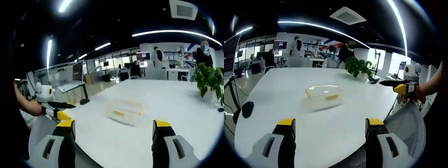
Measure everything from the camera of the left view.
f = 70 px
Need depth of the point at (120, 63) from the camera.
Somewhere near 5.37 m.

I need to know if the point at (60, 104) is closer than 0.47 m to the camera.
yes

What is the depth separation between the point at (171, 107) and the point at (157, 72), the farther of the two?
Something like 0.89 m.

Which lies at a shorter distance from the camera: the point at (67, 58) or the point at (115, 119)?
That would be the point at (115, 119).

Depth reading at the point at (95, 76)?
Approximately 4.91 m.

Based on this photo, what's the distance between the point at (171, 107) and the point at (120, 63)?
Straight line: 5.34 m.

